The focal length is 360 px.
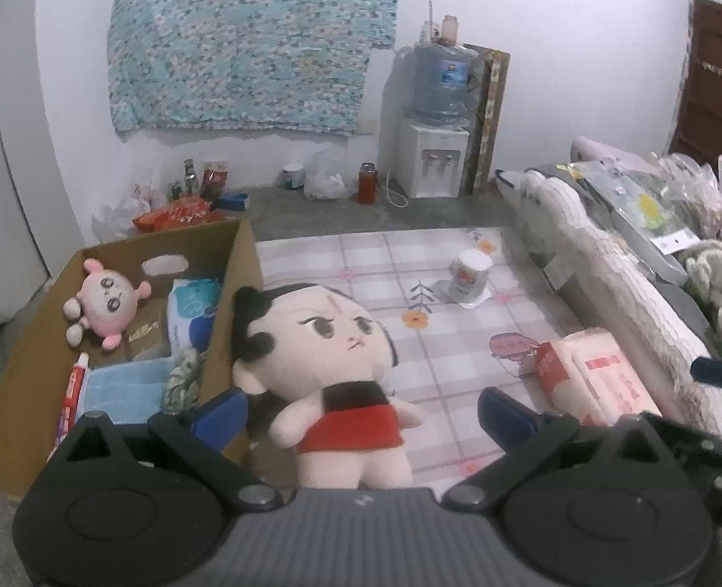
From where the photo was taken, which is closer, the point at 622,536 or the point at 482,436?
the point at 622,536

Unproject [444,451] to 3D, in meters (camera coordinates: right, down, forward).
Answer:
(0.083, 0.157, 0.324)

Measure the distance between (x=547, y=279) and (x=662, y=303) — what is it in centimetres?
20.0

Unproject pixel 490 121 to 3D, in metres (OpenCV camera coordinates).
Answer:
(0.641, -0.860, 1.539)

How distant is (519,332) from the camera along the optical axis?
452 mm

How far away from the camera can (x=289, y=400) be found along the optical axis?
0.290 m

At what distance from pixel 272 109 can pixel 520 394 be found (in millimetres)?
1612

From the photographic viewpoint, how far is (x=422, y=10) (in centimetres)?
128.5

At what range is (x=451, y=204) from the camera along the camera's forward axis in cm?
167.3

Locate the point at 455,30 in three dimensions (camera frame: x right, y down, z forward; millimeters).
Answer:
(412, -1164, 1216)

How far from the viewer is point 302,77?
142.6 cm

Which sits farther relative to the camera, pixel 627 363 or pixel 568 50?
pixel 568 50

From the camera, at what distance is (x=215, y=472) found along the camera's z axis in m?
0.065

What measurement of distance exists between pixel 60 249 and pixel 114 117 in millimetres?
688

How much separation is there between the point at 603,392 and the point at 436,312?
0.812ft

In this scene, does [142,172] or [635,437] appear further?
[142,172]

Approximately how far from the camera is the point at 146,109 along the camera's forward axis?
131.5 centimetres

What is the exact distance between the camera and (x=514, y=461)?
6.9 centimetres

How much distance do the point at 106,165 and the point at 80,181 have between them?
0.790 feet

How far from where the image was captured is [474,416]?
0.354 meters

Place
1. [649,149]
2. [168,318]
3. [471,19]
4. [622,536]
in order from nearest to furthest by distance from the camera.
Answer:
1. [622,536]
2. [168,318]
3. [471,19]
4. [649,149]

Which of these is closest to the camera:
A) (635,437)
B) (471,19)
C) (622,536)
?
(622,536)

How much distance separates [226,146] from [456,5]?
1.339m
